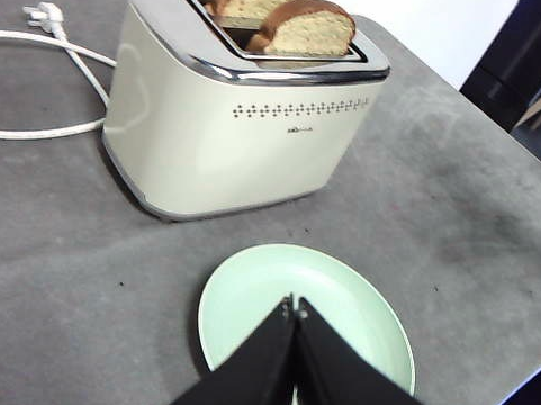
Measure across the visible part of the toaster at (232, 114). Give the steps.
Real size ≈ 24.5 cm
Opposite edges: (113, 78), (346, 149)
Size in the image = √((346 − 113)² + (149 − 78)²) = 244 px
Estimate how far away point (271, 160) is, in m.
0.49
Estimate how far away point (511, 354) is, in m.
0.55
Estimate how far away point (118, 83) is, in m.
0.47
